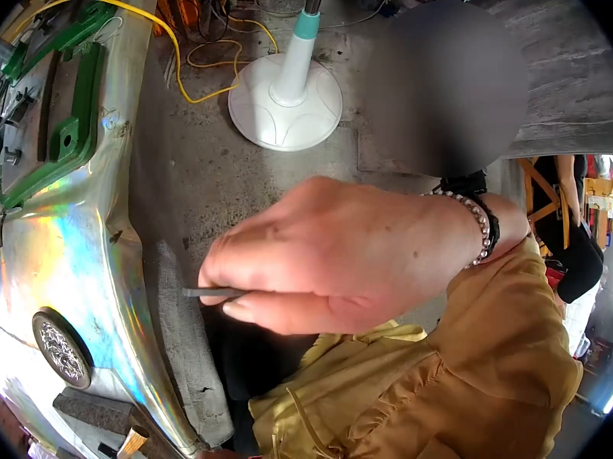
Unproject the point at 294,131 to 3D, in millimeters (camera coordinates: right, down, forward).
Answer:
(-33, -295, 662)

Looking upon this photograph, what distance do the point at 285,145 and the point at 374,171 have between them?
0.33 metres

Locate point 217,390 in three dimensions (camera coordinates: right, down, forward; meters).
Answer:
(-0.127, 0.234, 0.264)

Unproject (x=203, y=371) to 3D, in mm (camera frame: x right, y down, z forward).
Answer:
(-137, 192, 253)

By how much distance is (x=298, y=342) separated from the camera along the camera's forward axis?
0.31 m

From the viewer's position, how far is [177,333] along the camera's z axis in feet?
0.78

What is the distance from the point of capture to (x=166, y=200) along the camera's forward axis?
0.32 metres

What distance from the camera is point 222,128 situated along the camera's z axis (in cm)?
66.0

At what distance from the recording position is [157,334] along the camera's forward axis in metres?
0.22

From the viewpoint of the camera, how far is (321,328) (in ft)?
0.30

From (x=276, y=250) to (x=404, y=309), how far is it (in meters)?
0.06

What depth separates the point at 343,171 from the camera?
30.27 inches

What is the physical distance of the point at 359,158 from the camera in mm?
766

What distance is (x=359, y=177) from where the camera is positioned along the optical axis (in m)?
0.79
